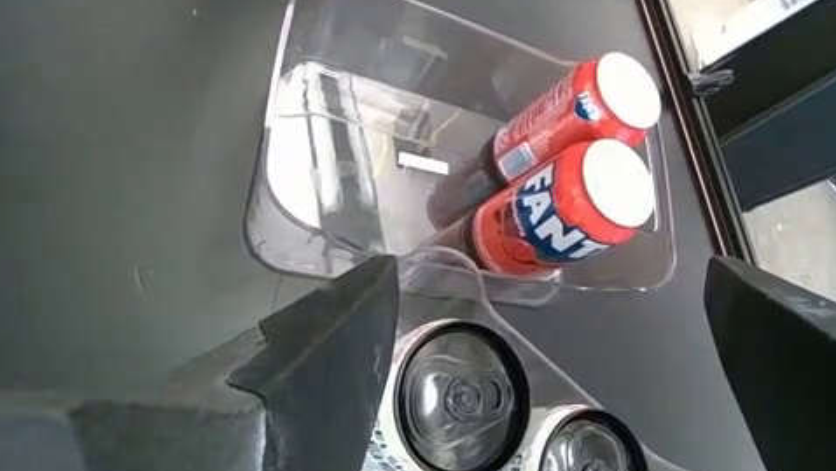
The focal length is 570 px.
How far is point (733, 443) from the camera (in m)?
0.484
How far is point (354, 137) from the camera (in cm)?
39.2
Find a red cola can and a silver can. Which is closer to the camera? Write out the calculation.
Red cola can: pixel (600, 104), depth ≈ 34.9 cm
Silver can: pixel (452, 412), depth ≈ 19.7 cm
Depths: 19.7 < 34.9
Closer: silver can
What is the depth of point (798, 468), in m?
0.078
